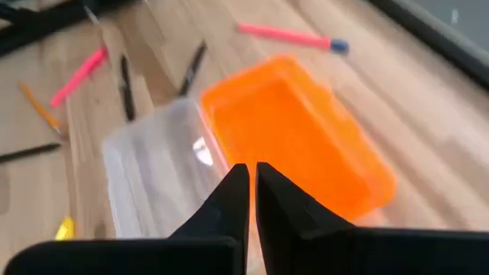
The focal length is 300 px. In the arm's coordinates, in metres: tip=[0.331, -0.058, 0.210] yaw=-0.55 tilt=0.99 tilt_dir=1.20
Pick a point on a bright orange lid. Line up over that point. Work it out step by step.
Bright orange lid: at (280, 122)
Where the gripper would land: (291, 269)
Error right in the image ≈ 0.007 m, ignoring height (the point only appears left of the landing spot because of the viewpoint)
Error up in the image ≈ 0.164 m
Image right, in the arm's axes = (cos(yaw), sin(yaw)) = (cos(-0.55), sin(-0.55)) = (0.853, -0.523)
Image up, in the arm's axes = (-sin(yaw), cos(yaw)) = (0.523, 0.853)
Move = error right × image right + error up × image up = 0.007 × (0.853, -0.523) + 0.164 × (0.523, 0.853) = (0.092, 0.136) m
Target = tip + move = (0.331, -0.058) + (0.092, 0.136) = (0.423, 0.078) m
Distance to move = √(0.092² + 0.136²) = 0.164 m
Lined up before moving (within 0.02 m)? 0.164 ≥ 0.02, so no
